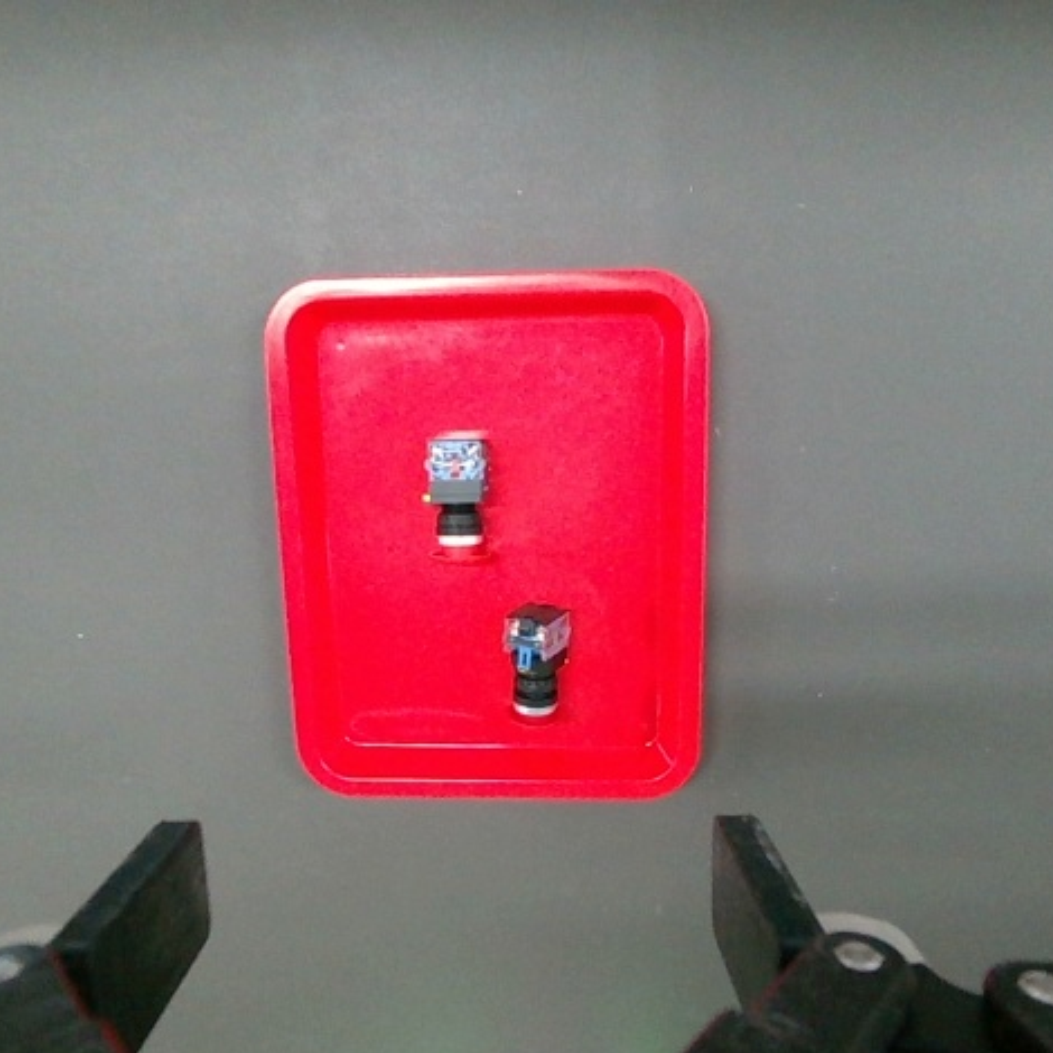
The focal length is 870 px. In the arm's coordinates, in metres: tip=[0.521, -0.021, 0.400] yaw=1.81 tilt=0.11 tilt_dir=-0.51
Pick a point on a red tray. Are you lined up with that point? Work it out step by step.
Red tray: at (579, 368)
Going straight down, the gripper lands at: (549, 537)
Offset right in the picture ≈ 0.020 m
Offset up in the picture ≈ 0.106 m
Picture right, in the arm's axes = (cos(yaw), sin(yaw)) = (cos(1.81), sin(1.81)) = (-0.237, 0.972)
Picture up, in the arm's axes = (-sin(yaw), cos(yaw)) = (-0.972, -0.237)
Move = offset right × picture right + offset up × picture up = 0.020 × (-0.237, 0.972) + 0.106 × (-0.972, -0.237) = (-0.108, -0.006) m
Target = tip + move = (0.521, -0.021) + (-0.108, -0.006) = (0.413, -0.027) m
Length of the move = √((-0.108)² + (-0.006)²) = 0.108 m
Lined up (within 0.02 m)? 0.108 ≥ 0.02, so no
